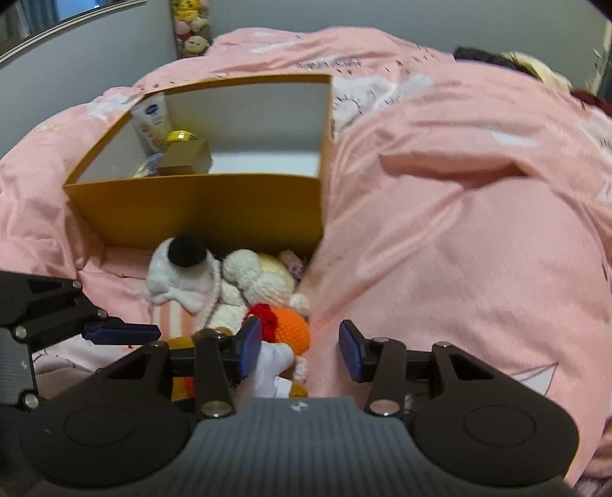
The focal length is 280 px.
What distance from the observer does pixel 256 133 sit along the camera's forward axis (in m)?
0.405

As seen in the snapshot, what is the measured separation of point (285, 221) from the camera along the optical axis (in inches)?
9.59

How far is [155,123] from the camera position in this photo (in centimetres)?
36.4

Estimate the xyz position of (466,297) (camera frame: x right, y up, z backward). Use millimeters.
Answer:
(85, -21, -128)

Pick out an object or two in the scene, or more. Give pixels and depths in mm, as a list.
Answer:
- orange crochet doll (293, 331): 200 mm

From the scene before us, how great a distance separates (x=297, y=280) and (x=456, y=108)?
0.296 metres

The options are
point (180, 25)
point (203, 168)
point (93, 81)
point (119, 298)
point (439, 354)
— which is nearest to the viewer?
point (439, 354)

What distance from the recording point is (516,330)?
0.103 metres

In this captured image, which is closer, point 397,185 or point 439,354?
point 439,354

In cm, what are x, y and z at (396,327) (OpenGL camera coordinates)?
(5.3, -4.0, -14.9)

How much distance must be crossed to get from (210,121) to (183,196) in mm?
224

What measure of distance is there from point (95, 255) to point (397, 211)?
359 millimetres

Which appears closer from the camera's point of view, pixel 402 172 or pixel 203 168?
pixel 402 172

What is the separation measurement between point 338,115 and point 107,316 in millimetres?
421

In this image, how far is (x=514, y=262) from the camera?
12.5 centimetres

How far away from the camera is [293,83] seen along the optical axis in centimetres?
32.8

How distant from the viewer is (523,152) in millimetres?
178

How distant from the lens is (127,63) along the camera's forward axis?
1.175 m
